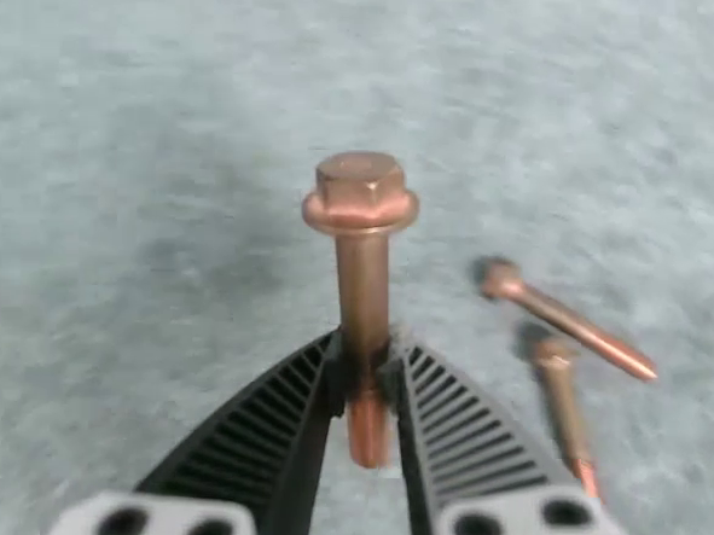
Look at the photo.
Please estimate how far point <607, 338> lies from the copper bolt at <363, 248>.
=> 15.8 cm
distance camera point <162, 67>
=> 32.0 cm
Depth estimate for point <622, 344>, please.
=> 22.5 cm
